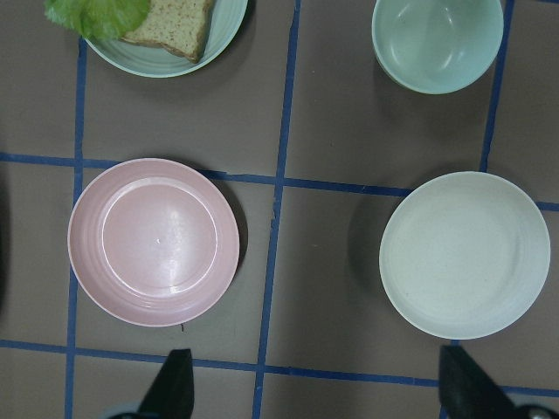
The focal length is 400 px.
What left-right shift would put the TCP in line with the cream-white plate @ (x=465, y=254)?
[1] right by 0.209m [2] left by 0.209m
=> [1]
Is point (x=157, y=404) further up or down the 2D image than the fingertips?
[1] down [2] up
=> [1]
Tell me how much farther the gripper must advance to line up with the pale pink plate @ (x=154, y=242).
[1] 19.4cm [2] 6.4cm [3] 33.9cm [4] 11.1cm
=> [3]
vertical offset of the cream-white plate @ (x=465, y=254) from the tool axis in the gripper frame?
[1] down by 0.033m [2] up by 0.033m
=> [1]
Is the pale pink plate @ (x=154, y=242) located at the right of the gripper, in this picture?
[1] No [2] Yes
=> [1]
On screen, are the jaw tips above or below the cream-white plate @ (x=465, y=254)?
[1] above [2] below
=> [2]
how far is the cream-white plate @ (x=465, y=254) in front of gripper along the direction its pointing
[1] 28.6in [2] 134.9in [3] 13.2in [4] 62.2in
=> [3]
